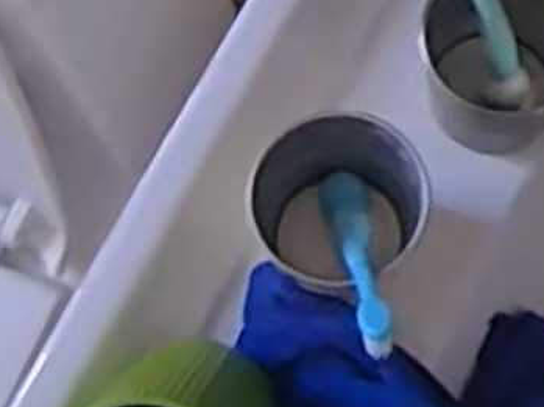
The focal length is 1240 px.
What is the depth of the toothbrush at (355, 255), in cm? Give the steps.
Edge pixels: (340, 171), (376, 359)
Real size across the line of sight ~ 8.5 cm
Apparent size = sqrt((376 - 340)**2 + (359 - 171)**2) = 191 px
Depth = focal length * real size / apparent size = 1240 * 8.5 / 191 = 55.2 cm
